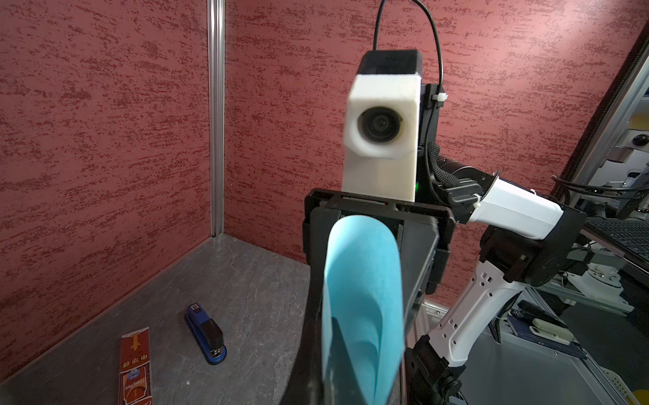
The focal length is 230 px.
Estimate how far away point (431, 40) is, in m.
0.572
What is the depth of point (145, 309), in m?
0.577
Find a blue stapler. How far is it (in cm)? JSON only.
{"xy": [206, 331], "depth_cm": 50.5}
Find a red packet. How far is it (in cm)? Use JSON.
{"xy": [134, 345], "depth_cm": 48.7}
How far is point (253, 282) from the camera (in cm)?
72.5
